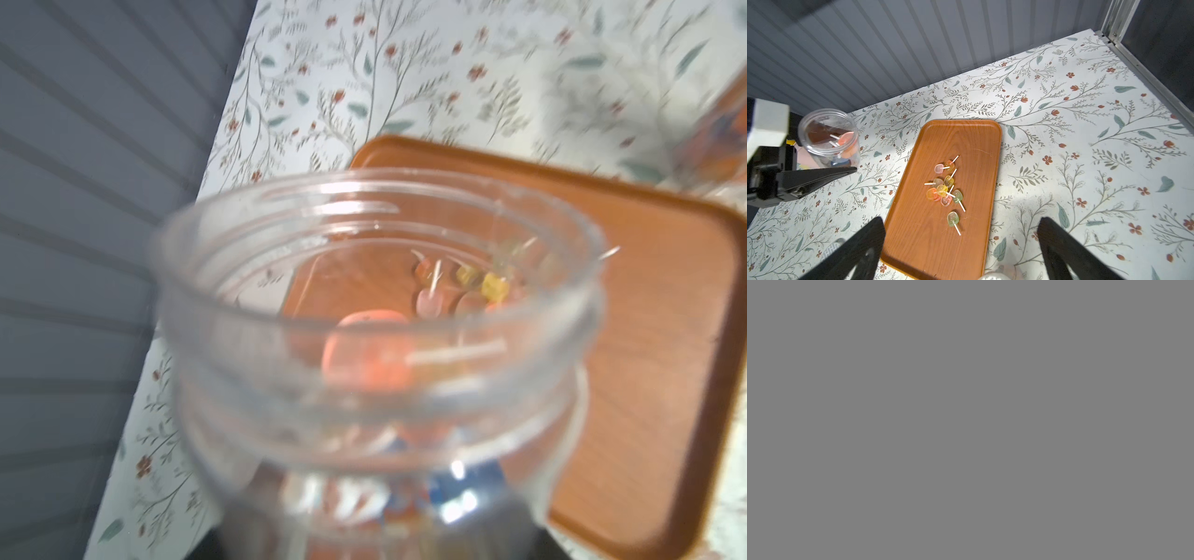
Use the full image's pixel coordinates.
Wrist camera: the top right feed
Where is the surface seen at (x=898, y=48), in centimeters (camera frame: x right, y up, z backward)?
(-19.0, 23.9, -45.3)

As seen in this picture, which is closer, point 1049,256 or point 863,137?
point 1049,256

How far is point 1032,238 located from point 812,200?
1.947 feet

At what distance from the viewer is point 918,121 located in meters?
0.471

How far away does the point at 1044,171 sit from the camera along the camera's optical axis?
28.9cm

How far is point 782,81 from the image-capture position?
1.724 feet

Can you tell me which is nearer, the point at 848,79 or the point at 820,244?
the point at 820,244

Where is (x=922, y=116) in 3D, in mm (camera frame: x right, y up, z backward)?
(-125, 59, -475)

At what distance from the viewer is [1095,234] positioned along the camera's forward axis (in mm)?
226

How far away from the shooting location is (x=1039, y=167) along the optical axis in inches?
11.63

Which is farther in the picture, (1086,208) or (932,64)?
(932,64)

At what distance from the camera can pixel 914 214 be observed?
1.083 ft

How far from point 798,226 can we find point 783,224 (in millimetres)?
71

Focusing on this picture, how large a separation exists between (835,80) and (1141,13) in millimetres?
859

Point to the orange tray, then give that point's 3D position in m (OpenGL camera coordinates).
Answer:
(965, 123), at (0.004, 0.033, -0.399)

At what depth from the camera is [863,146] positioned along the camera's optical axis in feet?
1.644

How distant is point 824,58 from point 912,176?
436 mm

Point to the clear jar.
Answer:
[829,138]

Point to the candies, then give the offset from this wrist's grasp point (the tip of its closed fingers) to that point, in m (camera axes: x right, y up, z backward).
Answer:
[845, 140], offset (-0.145, 0.048, -0.097)

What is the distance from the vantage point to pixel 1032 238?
0.814 ft
